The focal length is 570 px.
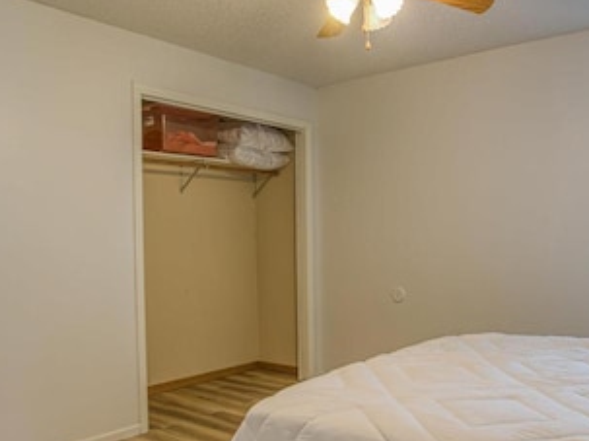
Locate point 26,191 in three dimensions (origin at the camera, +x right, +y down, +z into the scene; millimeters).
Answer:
(-1376, -142, 3073)

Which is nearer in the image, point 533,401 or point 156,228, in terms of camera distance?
point 533,401

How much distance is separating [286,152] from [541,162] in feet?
7.04

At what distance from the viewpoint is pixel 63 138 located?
323 centimetres

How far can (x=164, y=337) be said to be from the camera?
15.0 feet

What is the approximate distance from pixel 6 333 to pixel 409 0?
2.72 metres

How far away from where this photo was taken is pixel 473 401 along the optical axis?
66.1 inches

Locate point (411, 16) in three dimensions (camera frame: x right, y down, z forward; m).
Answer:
(0.68, -1.16, 3.28)

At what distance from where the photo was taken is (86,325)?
10.8 feet

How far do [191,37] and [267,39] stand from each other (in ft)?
1.52

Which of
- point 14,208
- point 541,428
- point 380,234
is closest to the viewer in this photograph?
point 541,428

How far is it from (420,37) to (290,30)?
32.6 inches

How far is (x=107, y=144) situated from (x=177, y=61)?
30.3 inches

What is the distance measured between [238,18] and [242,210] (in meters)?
2.21

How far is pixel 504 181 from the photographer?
3740mm

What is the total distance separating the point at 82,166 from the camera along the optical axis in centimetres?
330

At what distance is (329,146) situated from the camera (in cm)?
469

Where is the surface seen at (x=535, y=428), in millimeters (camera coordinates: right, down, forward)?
(636, 547, 1422)

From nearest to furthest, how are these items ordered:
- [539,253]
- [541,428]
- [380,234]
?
[541,428], [539,253], [380,234]

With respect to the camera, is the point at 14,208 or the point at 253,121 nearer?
the point at 14,208

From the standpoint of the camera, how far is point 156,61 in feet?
12.0

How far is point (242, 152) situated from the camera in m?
4.53

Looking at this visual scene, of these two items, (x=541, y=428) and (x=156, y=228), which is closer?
(x=541, y=428)
